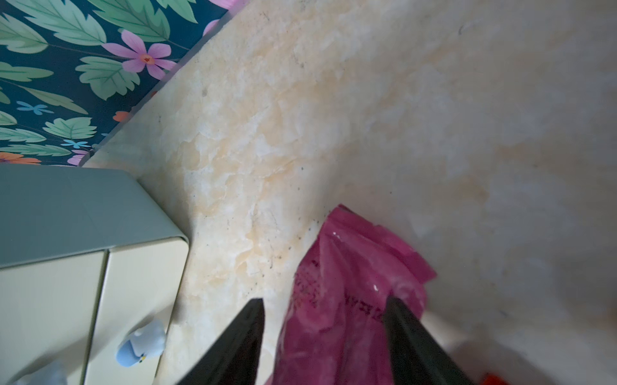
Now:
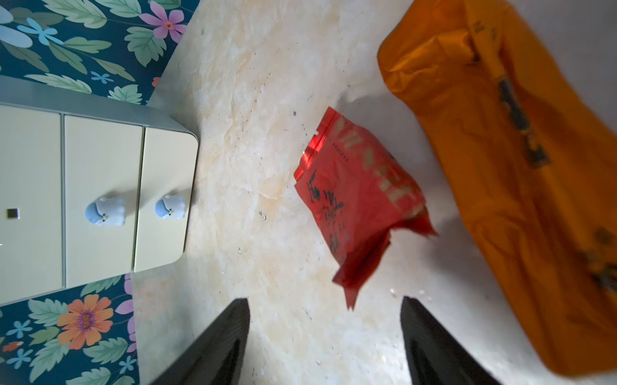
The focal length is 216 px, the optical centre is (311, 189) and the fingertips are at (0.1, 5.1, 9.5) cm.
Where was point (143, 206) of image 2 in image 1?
[97, 356]
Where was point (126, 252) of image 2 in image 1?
out of view
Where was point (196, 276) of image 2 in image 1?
out of view
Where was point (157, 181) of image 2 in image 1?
[121, 317]
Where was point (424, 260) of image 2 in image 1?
out of view
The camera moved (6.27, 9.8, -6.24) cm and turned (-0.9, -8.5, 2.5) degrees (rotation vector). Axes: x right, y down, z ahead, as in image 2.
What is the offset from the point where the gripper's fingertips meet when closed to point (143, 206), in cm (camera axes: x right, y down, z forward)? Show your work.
In image 1: (97, 356)
Lens distortion: small
Corrected for the turn = (97, 356) rotated by (0.9, 8.5, -2.5) degrees = (161, 339)
Parallax in y = 339 - 206 = 133 px
Pixels from centre = 339 - 189 = 150 px
Depth = (focal length * move down - pixels from centre * move ahead) / parallax = (216 * 9.8 - 150 * (-6.24)) / 133 = (2116.8 - (-936)) / 133 = 3052.8 / 133 = 23.0 cm
Right of the camera: about -18.0 cm
Down from the camera: about 1.7 cm
From the fingertips = (right, down, depth) - fingertips = (-18.0, 1.7, 23.0) - (0.1, 5.1, 9.5) = (-18.1, -3.4, 13.5) cm
If I closed now, would that point be between the fingertips? no
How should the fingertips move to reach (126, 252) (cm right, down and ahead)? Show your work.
In image 1: out of view, so can't triangulate
Estimated depth: about 24.5 cm
Right of the camera: about -21.1 cm
Down from the camera: about 6.6 cm
From the fingertips = (right, down, depth) - fingertips = (-21.1, 6.6, 24.5) - (0.1, 5.1, 9.5) = (-21.2, 1.5, 15.0) cm
If I closed now, would that point be between the fingertips? no
